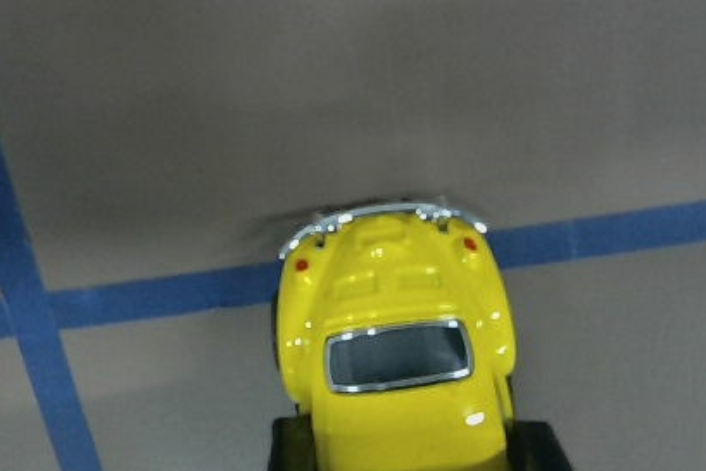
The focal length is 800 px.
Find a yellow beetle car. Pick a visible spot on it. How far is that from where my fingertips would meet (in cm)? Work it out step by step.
Where the fingertips would meet: pixel (409, 468), depth: about 16.0 cm
Yellow beetle car: pixel (396, 335), depth: about 15.1 cm
Forward = object depth - fingertip depth = 15.1 - 16.0 = -0.9 cm
Right of the fingertips: about -0.3 cm
Down from the fingertips: about -2.9 cm
Straight-line distance = sqrt(forward^2 + right^2 + down^2) = sqrt((-0.9)^2 + (-0.3)^2 + (-2.9)^2) = 3.1 cm
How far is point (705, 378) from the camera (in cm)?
19.2
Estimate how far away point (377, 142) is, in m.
0.170
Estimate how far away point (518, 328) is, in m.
0.187
